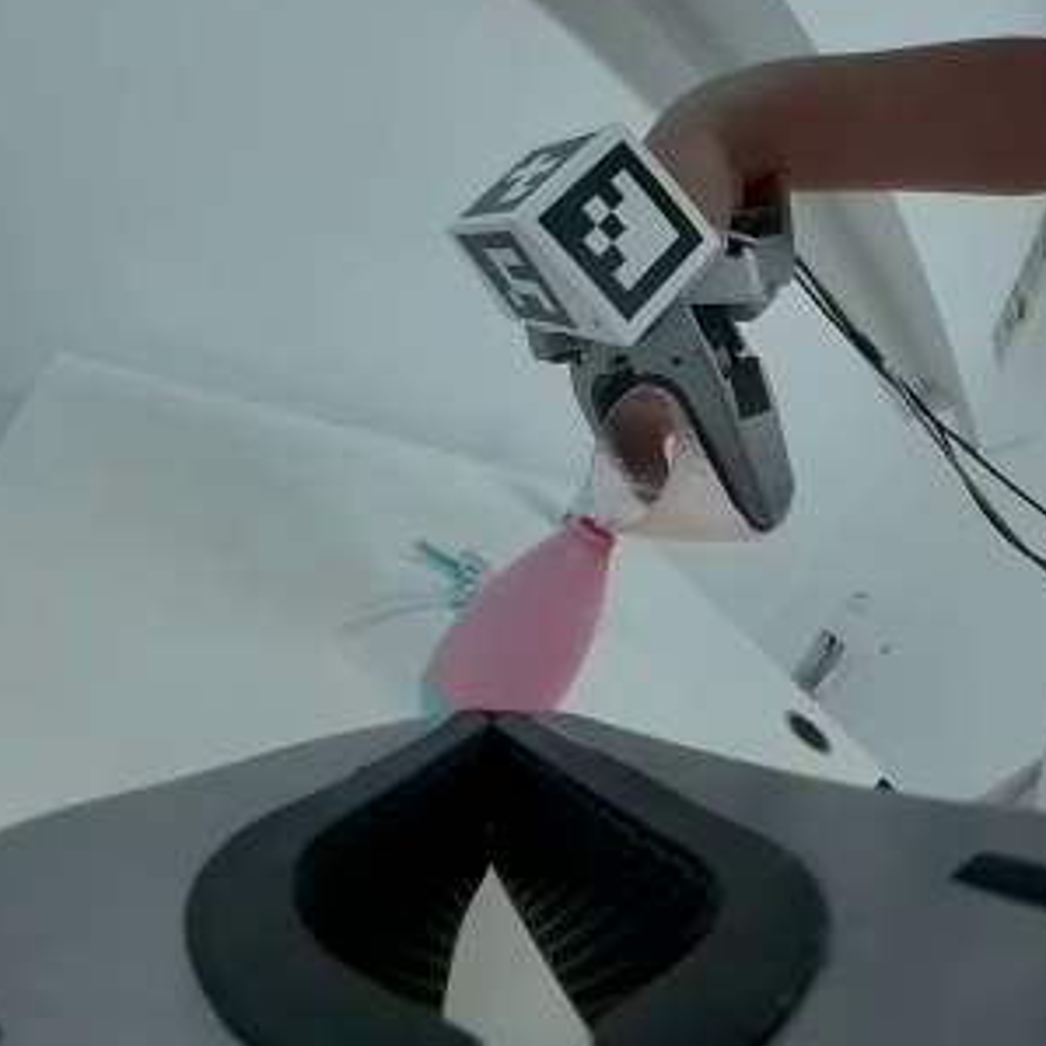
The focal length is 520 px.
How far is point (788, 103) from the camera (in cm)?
20.4
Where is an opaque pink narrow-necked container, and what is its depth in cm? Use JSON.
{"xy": [519, 648], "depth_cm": 27.5}
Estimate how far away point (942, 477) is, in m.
1.704
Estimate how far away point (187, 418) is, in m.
0.461
